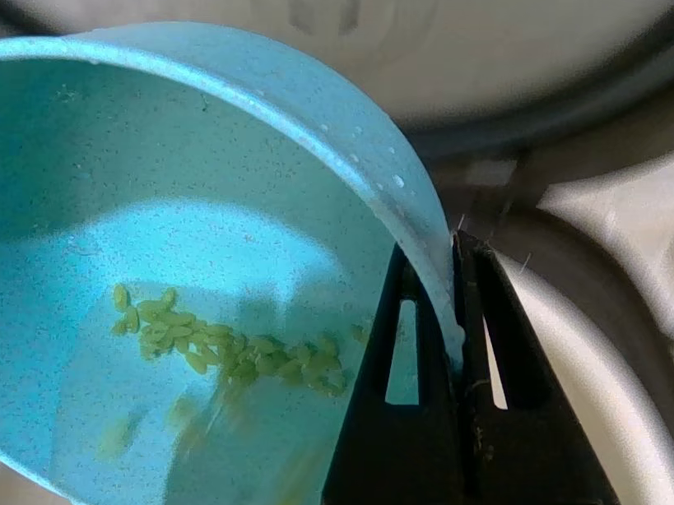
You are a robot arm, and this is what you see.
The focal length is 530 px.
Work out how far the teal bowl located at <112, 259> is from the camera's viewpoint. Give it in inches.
6.6in
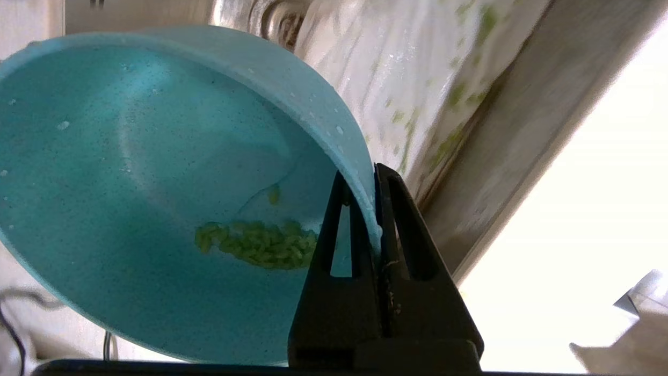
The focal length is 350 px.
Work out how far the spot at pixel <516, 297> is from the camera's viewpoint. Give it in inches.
11.3in
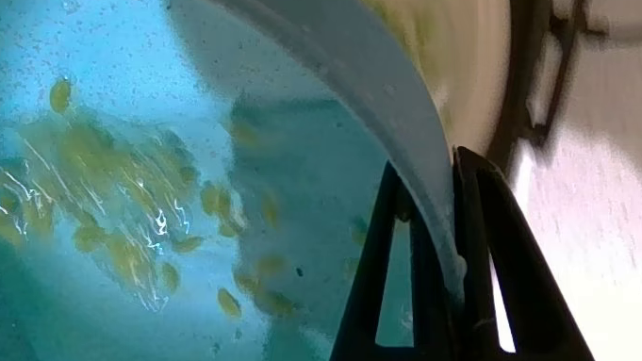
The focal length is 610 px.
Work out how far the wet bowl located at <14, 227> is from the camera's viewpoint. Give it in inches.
6.1in
